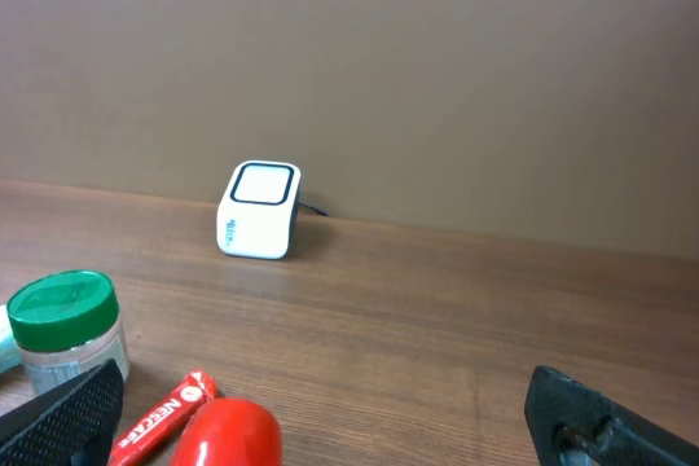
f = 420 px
### Would a 0.064m advance of the TCP along its approach vector fall short of the small green-lidded jar at (62, 310)?
[1] Yes
[2] No
1

### The gripper must shift which way to line up with the small green-lidded jar at (62, 310), left or right?
[1] right
[2] left
2

